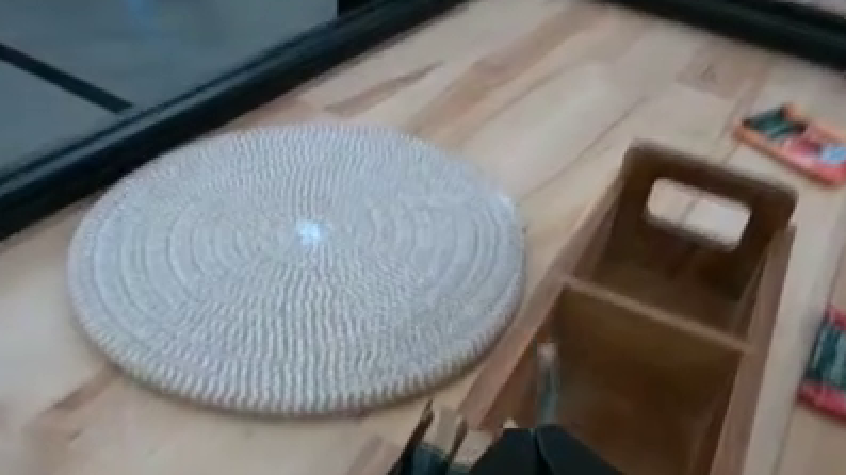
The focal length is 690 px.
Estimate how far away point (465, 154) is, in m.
0.385
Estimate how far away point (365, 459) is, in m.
0.238
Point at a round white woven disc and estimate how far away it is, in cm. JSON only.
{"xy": [295, 269], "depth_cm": 29.2}
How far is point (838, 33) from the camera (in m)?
0.532
